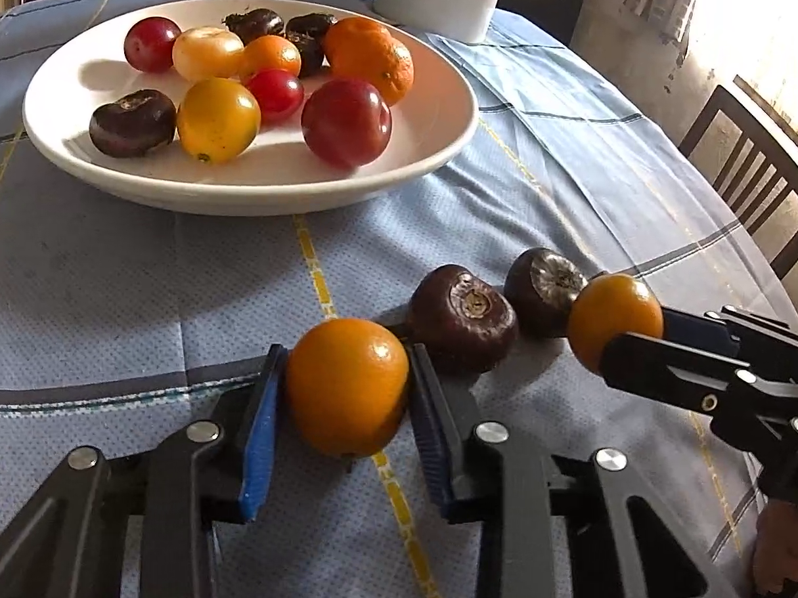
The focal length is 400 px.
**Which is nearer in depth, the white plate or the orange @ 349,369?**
the orange

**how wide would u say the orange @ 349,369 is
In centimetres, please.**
3 centimeters

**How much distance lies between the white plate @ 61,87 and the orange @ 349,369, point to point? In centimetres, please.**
22 centimeters

